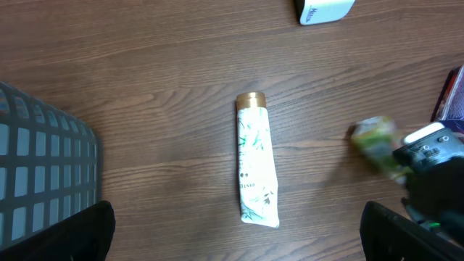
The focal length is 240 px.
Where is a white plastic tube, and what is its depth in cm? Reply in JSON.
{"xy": [257, 167], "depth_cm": 35.6}
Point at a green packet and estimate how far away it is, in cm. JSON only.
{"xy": [375, 137], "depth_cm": 35.2}
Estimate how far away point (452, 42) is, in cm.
43.7
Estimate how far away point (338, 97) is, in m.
0.418
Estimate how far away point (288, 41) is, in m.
0.429
